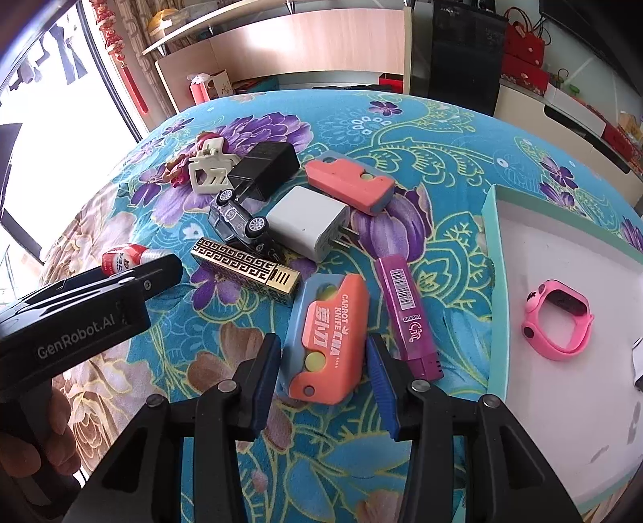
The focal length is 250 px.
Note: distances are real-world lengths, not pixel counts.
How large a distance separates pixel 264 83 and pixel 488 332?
5.632 feet

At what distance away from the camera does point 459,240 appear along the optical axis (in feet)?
0.514

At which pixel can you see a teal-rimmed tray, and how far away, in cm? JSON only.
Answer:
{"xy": [496, 281], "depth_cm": 12.1}

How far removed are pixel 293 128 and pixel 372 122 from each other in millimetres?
92

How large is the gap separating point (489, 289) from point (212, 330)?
0.181 m

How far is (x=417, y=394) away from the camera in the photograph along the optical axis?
0.071 meters

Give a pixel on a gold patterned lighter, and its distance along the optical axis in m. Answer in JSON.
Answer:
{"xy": [245, 266], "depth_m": 0.141}

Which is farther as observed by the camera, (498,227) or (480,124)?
(480,124)

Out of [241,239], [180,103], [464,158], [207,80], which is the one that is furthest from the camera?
[180,103]

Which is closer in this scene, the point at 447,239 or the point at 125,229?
the point at 447,239

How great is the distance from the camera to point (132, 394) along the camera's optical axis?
0.123 m

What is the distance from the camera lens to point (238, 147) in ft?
0.834

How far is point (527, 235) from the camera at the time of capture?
0.147 m

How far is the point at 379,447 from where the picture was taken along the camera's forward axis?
100 mm

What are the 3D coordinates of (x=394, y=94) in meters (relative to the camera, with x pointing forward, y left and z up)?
(0.274, -0.108, 0.265)

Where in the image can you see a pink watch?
(559, 319)

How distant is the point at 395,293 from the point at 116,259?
189 millimetres

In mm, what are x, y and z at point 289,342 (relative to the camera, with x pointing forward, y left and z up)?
(112, 15, -31)

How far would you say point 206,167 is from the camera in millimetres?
195

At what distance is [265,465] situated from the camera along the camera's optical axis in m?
0.100
